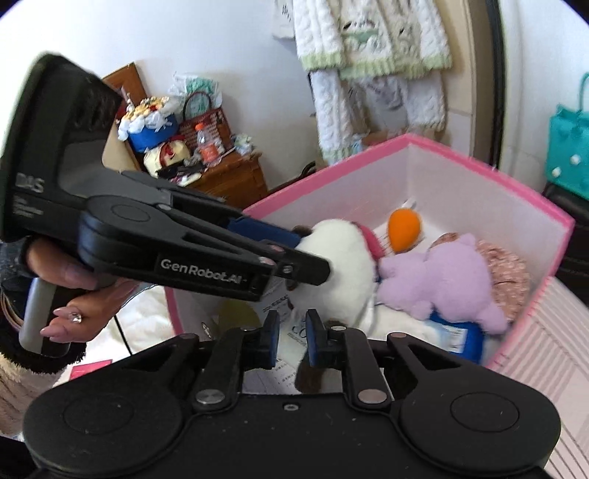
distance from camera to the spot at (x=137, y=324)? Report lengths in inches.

About 24.1 inches.

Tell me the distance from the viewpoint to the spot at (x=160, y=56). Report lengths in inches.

It's roughly 34.3 inches from the lens.

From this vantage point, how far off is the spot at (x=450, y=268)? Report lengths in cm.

Around 19.8 centimeters.

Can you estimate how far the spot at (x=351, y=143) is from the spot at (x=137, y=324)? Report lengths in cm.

That's roughly 88.8 centimeters.

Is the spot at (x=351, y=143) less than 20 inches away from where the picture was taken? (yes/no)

no

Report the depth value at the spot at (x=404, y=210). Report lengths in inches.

The depth is 11.3 inches.

